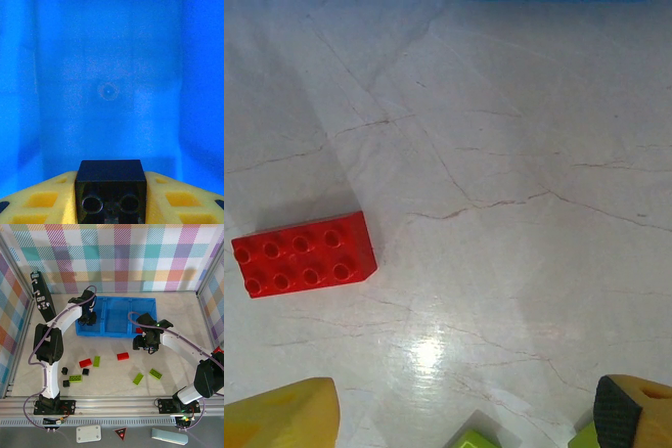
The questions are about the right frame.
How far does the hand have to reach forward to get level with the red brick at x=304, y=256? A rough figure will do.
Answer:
about 101 millimetres
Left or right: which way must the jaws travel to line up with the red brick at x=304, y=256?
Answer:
left
